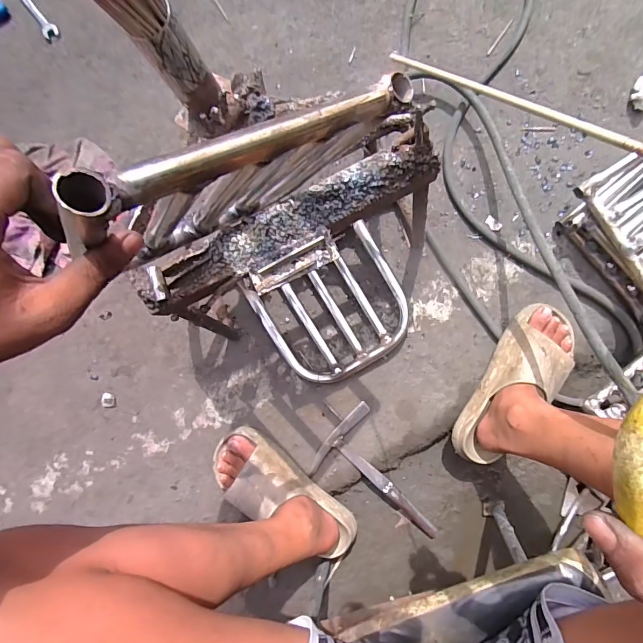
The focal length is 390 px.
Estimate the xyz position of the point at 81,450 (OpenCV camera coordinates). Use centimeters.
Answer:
(-44.4, 24.8, 75.8)

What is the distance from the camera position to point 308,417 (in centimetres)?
71.1

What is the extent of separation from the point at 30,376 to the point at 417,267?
764mm

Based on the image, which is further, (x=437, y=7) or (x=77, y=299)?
(x=437, y=7)

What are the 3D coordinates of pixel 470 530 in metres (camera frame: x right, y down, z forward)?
(0.296, 0.415, 0.704)

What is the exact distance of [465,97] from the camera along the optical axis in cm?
69.3

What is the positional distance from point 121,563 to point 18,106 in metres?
0.85

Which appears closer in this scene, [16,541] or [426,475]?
[16,541]

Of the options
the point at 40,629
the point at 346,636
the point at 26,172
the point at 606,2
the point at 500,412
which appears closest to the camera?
the point at 26,172

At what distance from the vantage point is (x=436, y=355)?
0.69m

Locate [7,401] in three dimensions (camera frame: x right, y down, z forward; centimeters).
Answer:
(-58.6, 15.9, 78.7)

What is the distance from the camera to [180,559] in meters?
0.38

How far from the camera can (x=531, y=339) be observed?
603 mm

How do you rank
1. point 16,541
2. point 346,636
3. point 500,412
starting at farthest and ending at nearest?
point 500,412 → point 346,636 → point 16,541

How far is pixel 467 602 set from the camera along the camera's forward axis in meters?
0.43

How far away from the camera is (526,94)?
0.69 metres

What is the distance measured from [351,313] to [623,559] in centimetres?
57.6

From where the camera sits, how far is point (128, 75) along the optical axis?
79.6 cm

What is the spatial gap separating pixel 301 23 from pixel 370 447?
2.571ft

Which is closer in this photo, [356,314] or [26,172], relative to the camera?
[26,172]

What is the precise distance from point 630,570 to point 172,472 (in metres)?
0.75

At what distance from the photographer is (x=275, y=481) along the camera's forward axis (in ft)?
2.09

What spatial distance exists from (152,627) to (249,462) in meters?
0.36
